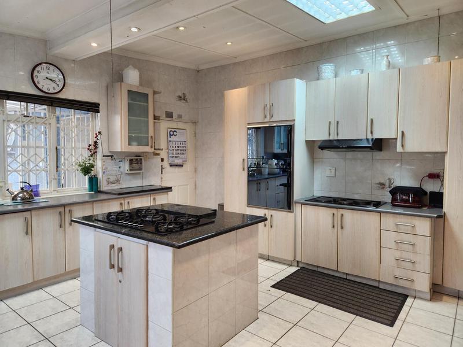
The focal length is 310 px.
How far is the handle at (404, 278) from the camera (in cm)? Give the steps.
Edge pixels: (393, 276), (413, 280)
Real span ≈ 21.9 cm
Span in pixels = √((413 - 393)² + (280 - 276)²) = 20 px
Distance from the camera = focal length × real span / span in pixels = 310 × 21.9 / 20 = 339.4 cm
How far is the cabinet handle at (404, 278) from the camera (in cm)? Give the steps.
Edge pixels: (393, 276), (414, 281)
Real span ≈ 22.3 cm
Span in pixels = √((414 - 393)² + (281 - 276)²) = 22 px
Distance from the camera = focal length × real span / span in pixels = 310 × 22.3 / 22 = 314.2 cm
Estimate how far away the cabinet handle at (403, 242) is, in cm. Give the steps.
Edge pixels: (394, 241), (414, 244)
Real span ≈ 21.0 cm
Span in pixels = √((414 - 394)² + (244 - 241)²) = 20 px
Distance from the camera = focal length × real span / span in pixels = 310 × 21.0 / 20 = 325.5 cm
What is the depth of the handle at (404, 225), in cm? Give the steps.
Edge pixels: (394, 223), (414, 226)
Real span ≈ 21.3 cm
Span in pixels = √((414 - 394)² + (226 - 223)²) = 20 px
Distance from the camera = focal length × real span / span in pixels = 310 × 21.3 / 20 = 330.1 cm
